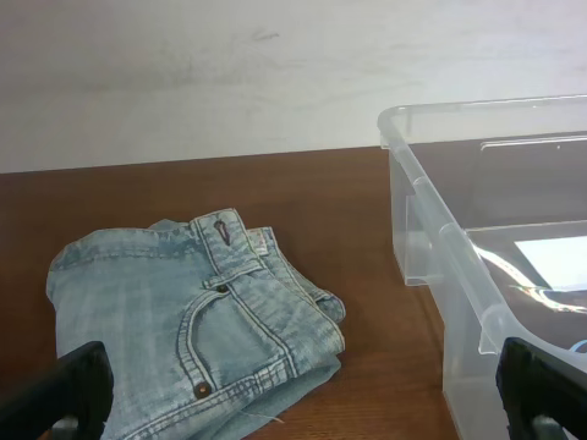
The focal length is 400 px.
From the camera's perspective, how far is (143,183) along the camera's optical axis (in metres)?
0.570

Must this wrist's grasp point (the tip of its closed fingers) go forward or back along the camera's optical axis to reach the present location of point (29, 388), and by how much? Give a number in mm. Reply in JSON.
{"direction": "back", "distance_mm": 24}

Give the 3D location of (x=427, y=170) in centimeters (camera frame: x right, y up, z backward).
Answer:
(12.5, 4.6, -36.5)

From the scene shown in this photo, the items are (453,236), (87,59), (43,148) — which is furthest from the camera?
(43,148)

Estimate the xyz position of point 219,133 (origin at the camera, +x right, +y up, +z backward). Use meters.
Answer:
(-0.112, 0.131, -0.608)

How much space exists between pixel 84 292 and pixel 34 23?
0.422m

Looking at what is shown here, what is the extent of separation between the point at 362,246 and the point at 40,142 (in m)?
0.521

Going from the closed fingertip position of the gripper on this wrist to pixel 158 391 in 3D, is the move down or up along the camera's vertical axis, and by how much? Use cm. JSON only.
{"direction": "down", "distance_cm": 6.1}

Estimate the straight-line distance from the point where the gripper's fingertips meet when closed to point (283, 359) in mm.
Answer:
154

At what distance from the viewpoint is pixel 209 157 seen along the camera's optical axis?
627 millimetres

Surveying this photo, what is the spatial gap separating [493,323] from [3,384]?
0.344m

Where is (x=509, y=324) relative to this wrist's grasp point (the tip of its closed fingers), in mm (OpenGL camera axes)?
(75, -3, -43)

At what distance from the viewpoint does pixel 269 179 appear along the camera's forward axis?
0.550 m

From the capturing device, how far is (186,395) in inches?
8.58

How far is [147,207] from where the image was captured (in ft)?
1.679

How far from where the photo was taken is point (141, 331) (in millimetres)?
284

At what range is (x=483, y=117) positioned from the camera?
1.113 feet

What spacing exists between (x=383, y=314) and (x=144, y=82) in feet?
1.519

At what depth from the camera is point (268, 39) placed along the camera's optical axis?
539mm

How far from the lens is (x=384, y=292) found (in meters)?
0.349

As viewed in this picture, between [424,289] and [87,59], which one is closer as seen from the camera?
[424,289]

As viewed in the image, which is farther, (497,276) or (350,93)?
(350,93)

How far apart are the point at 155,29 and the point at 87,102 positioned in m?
0.151

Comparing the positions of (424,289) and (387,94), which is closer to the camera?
(424,289)

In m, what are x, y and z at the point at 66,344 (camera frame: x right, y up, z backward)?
(-0.156, -0.085, -0.276)

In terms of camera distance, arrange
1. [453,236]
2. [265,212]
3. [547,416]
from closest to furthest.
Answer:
1. [547,416]
2. [453,236]
3. [265,212]

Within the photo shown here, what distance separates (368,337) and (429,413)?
0.235 feet
